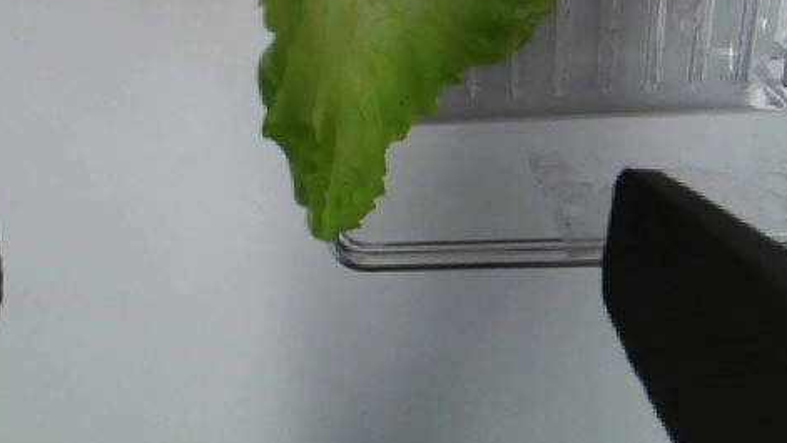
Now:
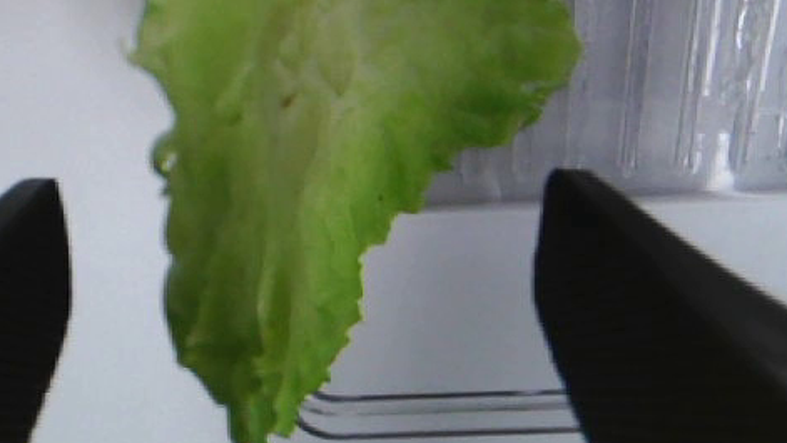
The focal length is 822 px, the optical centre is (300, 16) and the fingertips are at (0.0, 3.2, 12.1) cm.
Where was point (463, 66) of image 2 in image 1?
out of view
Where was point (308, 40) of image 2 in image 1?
out of view
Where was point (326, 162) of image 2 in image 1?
[361, 53]
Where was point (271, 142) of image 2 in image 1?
[324, 11]
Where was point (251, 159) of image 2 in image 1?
[313, 6]
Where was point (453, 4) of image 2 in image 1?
out of view
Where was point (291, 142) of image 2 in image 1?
[337, 21]
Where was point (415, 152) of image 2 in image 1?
[430, 66]
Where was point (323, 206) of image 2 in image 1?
[358, 89]
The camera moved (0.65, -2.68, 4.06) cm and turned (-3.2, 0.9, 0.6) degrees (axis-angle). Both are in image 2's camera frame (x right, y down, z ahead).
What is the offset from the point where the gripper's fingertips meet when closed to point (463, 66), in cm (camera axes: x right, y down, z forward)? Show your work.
Same point in image 1: out of view, so can't triangulate
Estimated depth ≈ 15.8 cm
Right of the camera = (x - centre x) · depth / focal length = (463 - 300) · 15.8 / 822 = 3.1 cm
Down from the camera = (y - centre y) · depth / focal length = (66 - 16) · 15.8 / 822 = 1.0 cm
Offset = (right, down, depth) - fingertips = (3.1, 1.0, 15.8) - (0.0, 3.2, 12.1) = (3.1, -2.2, 3.7) cm
Would closing now pinch that exact spot? no
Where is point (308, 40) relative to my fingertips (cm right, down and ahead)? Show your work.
Same point in image 1: out of view, so can't triangulate
Estimated depth ≈ 12.7 cm
Right of the camera = (x - centre x) · depth / focal length = (308 - 300) · 12.7 / 822 = 0.1 cm
Down from the camera = (y - centre y) · depth / focal length = (40 - 16) · 12.7 / 822 = 0.4 cm
Offset = (right, down, depth) - fingertips = (0.1, 0.4, 12.7) - (0.0, 3.2, 12.1) = (0.1, -2.8, 0.6) cm
Would closing now pinch that exact spot? no
